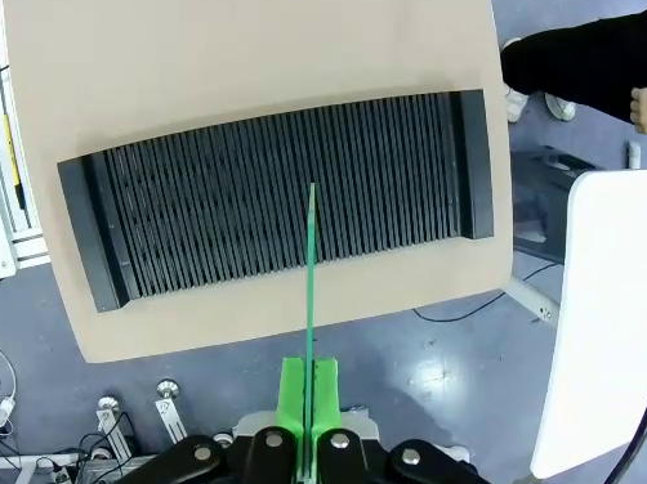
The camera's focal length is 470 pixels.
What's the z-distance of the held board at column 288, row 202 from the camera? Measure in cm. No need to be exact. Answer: Roughly 52 centimeters.
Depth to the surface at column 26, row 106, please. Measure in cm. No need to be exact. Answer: Roughly 45 centimeters.
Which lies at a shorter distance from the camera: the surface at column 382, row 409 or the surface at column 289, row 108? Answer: The surface at column 289, row 108.
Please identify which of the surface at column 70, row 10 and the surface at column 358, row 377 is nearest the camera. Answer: The surface at column 70, row 10.
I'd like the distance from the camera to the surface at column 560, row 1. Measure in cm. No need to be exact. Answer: Roughly 140 centimeters.
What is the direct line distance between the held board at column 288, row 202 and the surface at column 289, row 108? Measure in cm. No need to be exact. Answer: Roughly 11 centimeters.
